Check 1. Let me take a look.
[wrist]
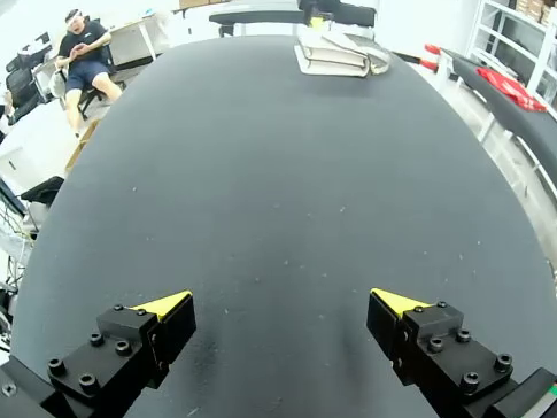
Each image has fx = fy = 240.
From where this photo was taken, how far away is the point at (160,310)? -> Roughly 89 mm
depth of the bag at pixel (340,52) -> Roughly 387 mm
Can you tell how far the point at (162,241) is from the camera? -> Roughly 203 mm
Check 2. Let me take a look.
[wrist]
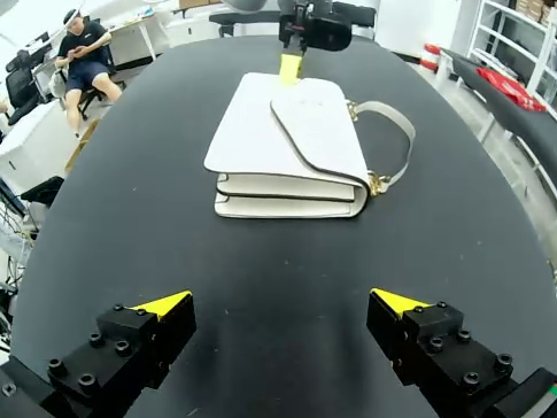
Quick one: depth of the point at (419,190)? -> Roughly 245 mm
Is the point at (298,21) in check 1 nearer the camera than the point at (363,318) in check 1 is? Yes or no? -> No
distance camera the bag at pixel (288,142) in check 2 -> Roughly 192 mm
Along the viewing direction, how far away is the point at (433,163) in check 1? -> Roughly 274 mm
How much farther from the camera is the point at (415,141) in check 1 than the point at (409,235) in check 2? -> 90 mm
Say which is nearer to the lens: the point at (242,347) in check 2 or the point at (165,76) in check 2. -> The point at (242,347) in check 2
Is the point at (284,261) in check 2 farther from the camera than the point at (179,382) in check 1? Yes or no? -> Yes
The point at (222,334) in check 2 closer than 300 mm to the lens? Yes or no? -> Yes
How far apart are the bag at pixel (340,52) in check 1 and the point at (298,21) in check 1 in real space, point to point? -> Roughly 1027 mm
